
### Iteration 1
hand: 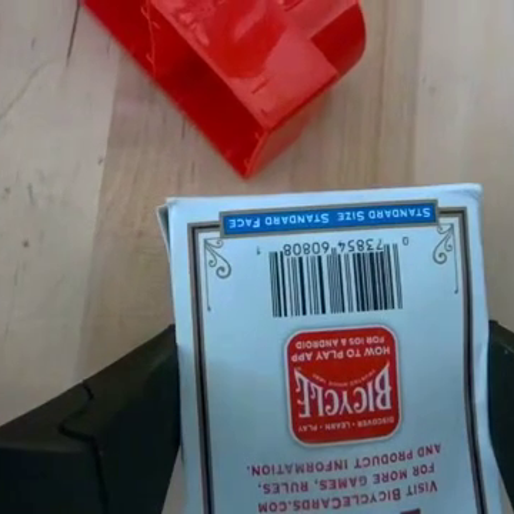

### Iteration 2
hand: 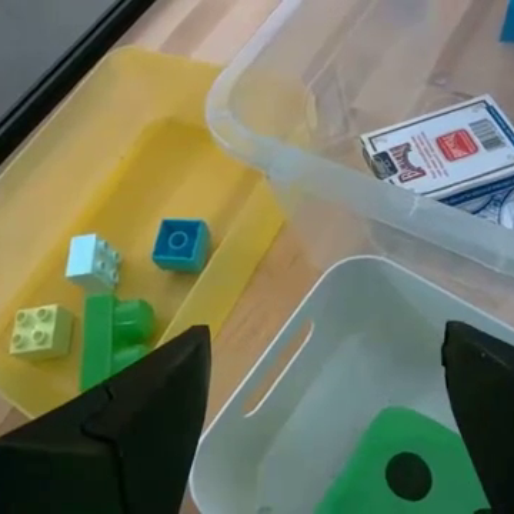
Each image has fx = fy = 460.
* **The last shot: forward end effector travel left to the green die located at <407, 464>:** 5 centimeters
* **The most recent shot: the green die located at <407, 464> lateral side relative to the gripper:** Right
